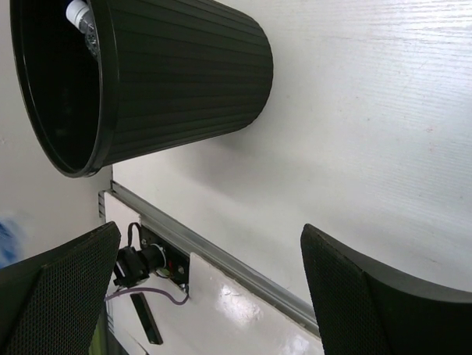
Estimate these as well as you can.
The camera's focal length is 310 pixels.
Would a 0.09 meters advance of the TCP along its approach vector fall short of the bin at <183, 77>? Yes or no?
Yes.
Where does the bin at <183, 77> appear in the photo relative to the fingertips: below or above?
Above.
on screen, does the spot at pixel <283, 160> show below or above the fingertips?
Above.
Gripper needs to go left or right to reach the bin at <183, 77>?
Left.
